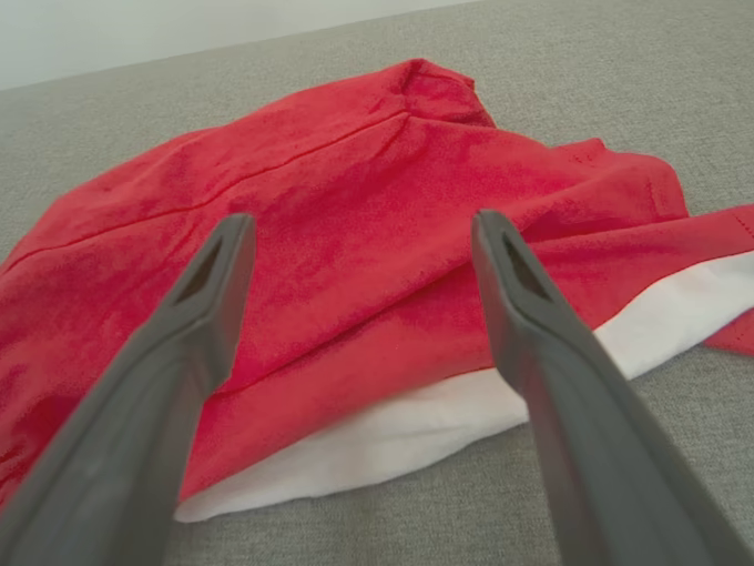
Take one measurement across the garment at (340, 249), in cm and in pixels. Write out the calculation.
True span ≈ 17.4 cm
Edges: (295, 94), (405, 472)
Apparent span = √((405 - 295)² + (472 - 94)²) = 394 px
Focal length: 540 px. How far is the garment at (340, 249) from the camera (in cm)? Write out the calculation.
Depth = focal length × true span / apparent span = 540 × 17.4 / 394 = 23.8 cm
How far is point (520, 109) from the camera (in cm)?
31.6
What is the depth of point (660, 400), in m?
0.189
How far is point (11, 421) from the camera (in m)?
0.175
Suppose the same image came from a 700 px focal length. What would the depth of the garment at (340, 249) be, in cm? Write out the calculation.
Depth = focal length × true span / apparent span = 700 × 17.4 / 394 = 30.9 cm
